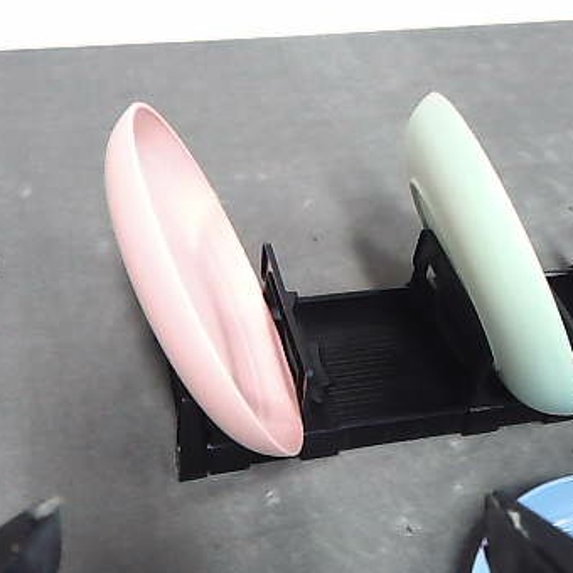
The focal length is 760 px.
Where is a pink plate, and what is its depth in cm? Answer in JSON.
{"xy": [184, 289], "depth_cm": 30.6}
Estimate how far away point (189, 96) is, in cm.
68.8
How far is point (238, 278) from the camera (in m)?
0.449
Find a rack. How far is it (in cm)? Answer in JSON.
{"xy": [390, 364], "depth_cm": 50.1}
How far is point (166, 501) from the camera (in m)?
0.432
